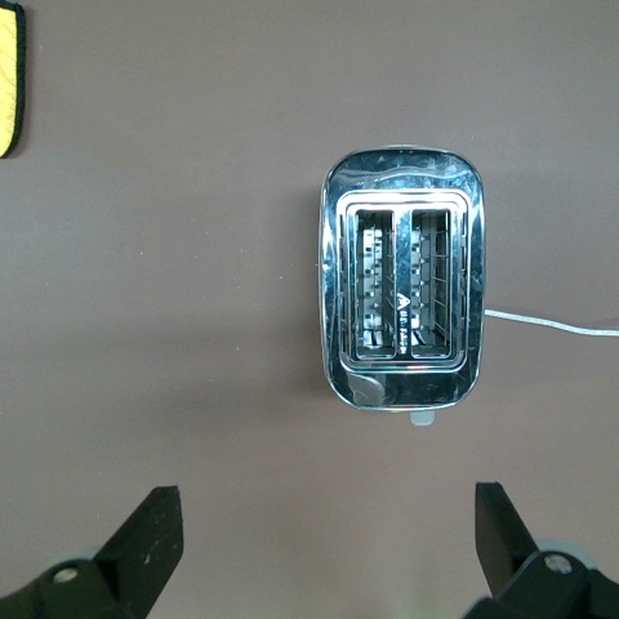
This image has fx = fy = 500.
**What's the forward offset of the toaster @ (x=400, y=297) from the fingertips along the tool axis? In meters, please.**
0.315 m

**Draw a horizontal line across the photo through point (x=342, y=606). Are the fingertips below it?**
no

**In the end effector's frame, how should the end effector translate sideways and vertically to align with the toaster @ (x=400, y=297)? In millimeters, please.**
51 mm to the right, 37 mm up

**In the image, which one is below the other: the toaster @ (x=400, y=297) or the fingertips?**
the fingertips

